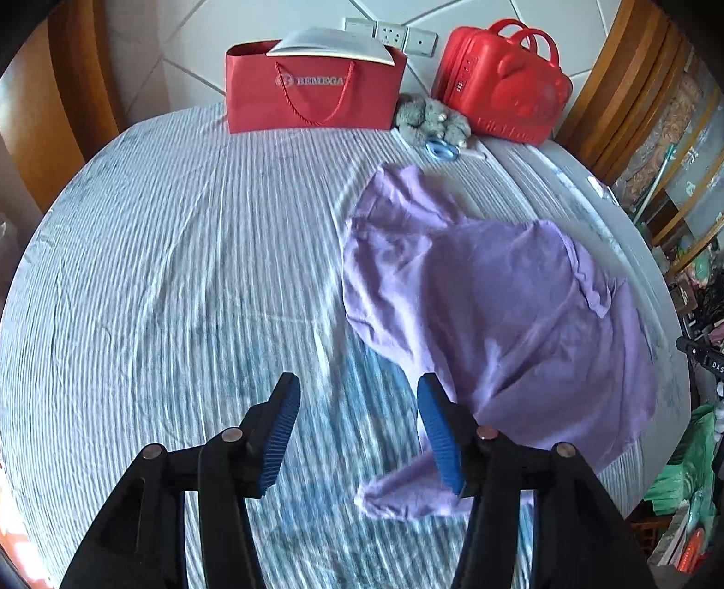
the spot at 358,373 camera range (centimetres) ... 22.7
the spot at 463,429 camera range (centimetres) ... 7.8
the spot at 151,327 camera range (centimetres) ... 21.3
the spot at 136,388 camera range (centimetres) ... 18.3
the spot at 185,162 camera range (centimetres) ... 33.2
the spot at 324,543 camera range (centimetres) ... 15.2
